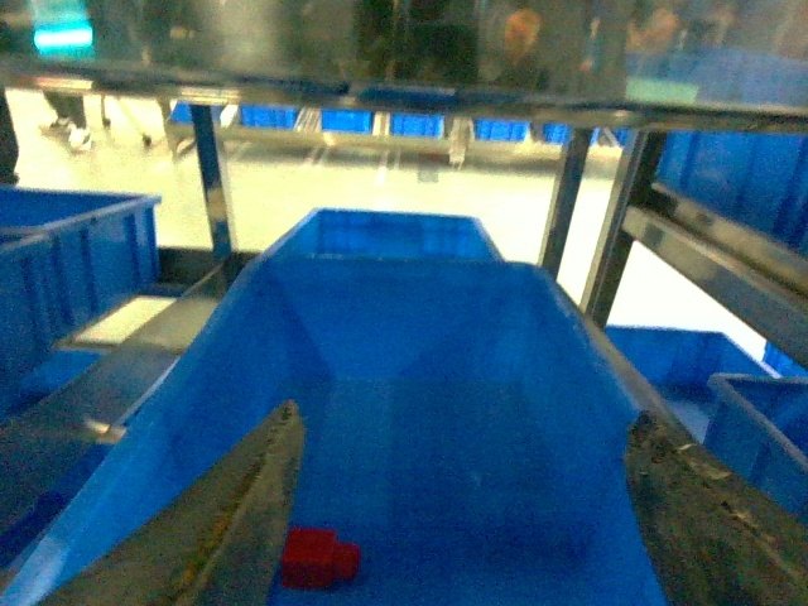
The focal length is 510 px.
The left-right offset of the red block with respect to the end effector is 7.7 cm to the left.
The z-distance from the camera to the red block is 35.0 cm.
